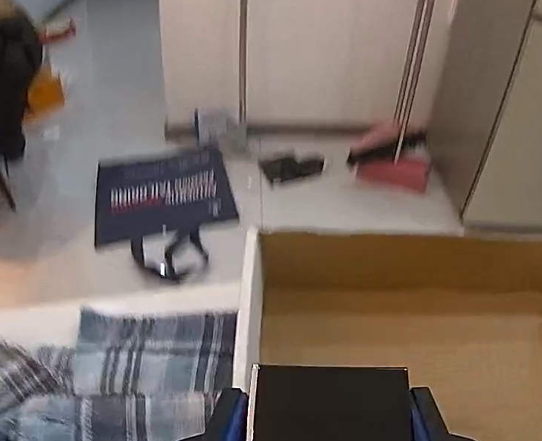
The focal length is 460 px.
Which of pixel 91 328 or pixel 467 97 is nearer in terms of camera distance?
pixel 91 328

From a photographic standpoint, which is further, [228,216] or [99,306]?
[228,216]

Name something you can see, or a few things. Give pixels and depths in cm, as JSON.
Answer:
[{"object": "black box", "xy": [330, 423], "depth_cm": 9.6}]

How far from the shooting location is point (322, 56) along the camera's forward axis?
1435 millimetres

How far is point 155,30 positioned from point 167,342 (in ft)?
8.910

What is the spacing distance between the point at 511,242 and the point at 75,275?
3.903 ft

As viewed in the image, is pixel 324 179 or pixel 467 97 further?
pixel 324 179

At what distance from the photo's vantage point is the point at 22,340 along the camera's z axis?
194 millimetres

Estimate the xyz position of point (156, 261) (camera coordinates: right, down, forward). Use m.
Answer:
(-0.310, 0.104, 1.208)

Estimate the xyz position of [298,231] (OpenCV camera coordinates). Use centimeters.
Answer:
(1.1, 0.4, 18.9)

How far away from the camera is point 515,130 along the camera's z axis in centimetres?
109.0

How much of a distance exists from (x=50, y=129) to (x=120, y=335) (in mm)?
1817

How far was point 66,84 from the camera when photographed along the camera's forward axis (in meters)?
2.053

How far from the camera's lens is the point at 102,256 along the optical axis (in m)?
1.229

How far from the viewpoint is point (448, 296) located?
0.697 ft

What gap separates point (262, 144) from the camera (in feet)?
5.299

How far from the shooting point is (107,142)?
1.641 m

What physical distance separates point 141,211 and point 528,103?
44.61 inches
